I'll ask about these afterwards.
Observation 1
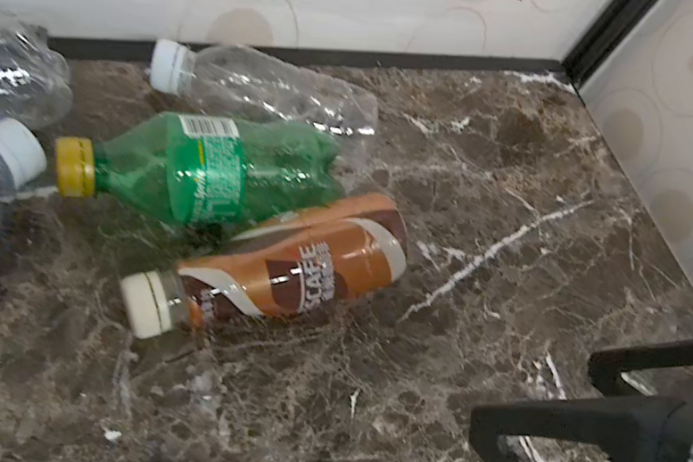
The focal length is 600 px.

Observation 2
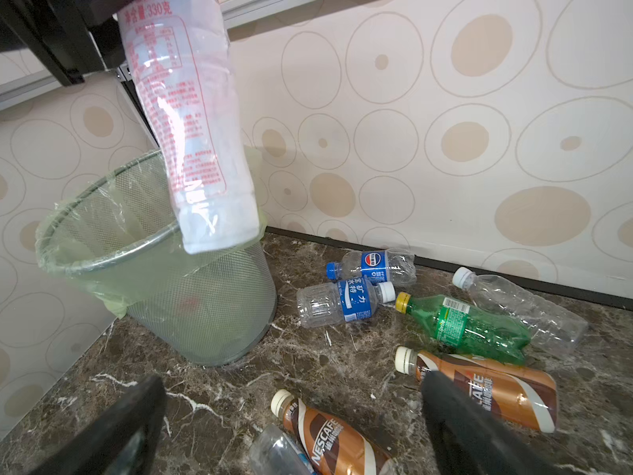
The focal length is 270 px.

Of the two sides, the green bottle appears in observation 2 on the right.
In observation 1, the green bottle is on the left.
